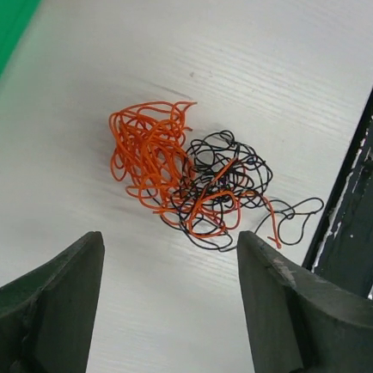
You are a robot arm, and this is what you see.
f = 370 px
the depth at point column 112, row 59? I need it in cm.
approximately 28.9 cm

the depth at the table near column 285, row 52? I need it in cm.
approximately 31.0 cm

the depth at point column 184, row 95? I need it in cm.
approximately 30.1 cm

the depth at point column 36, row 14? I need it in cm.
approximately 27.6 cm

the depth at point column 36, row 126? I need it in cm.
approximately 28.6 cm

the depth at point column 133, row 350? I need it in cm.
approximately 32.0 cm

